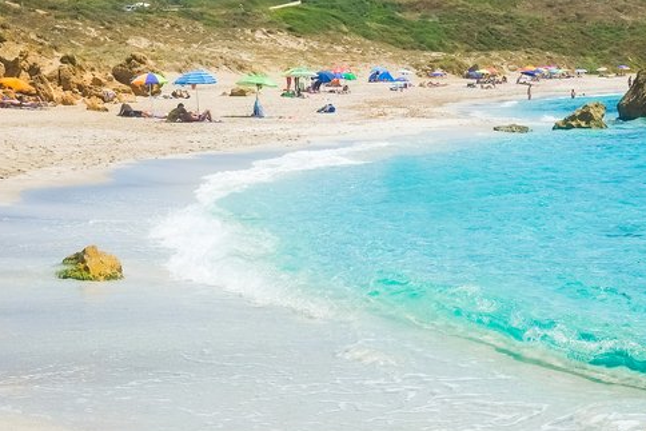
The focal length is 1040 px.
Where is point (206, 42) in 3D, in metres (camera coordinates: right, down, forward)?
(-7.00, -10.56, 64.08)

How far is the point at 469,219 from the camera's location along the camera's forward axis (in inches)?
697

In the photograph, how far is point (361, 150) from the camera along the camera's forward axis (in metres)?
30.9

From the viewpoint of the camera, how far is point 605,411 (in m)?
7.57

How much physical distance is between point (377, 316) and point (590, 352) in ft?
8.02

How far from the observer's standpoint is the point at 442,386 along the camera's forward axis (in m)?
8.35

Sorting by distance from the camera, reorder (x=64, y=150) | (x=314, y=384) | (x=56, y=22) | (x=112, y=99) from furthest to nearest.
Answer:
(x=56, y=22) > (x=112, y=99) > (x=64, y=150) > (x=314, y=384)

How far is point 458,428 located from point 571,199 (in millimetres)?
13678

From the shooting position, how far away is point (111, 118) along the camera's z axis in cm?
3573

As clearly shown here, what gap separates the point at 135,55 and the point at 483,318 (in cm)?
3953

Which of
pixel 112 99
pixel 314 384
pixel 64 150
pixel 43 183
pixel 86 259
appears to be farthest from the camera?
pixel 112 99

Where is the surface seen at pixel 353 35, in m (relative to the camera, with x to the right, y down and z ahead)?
(2.29, -13.56, 77.99)

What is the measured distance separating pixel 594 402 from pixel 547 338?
205 cm

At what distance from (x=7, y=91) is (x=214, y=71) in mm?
22065

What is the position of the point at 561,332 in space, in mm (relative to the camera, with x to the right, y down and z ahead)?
(2341, 1160, 10040)

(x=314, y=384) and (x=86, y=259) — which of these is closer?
(x=314, y=384)

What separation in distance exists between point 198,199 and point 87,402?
12234mm

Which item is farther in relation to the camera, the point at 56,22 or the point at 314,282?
the point at 56,22

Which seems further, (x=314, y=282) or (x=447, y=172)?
(x=447, y=172)

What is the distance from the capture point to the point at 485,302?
1139 cm

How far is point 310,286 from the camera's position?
40.9 feet

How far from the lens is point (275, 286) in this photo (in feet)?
41.0

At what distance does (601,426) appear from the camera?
722 centimetres
